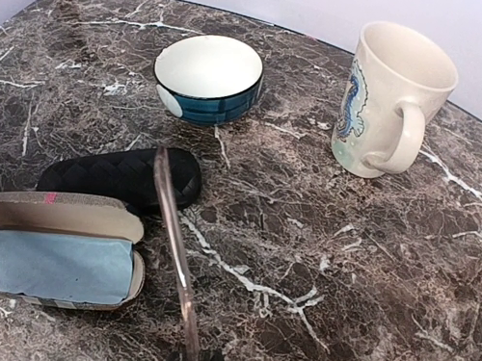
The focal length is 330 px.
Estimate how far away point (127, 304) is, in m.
0.265
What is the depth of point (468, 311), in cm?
23.4
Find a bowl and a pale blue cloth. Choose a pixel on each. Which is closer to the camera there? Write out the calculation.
Bowl: pixel (207, 75), depth: about 34.4 cm
Pale blue cloth: pixel (44, 266), depth: about 27.3 cm
Compare the depths: 27.3 < 34.4
Closer: pale blue cloth
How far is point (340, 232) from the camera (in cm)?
28.9
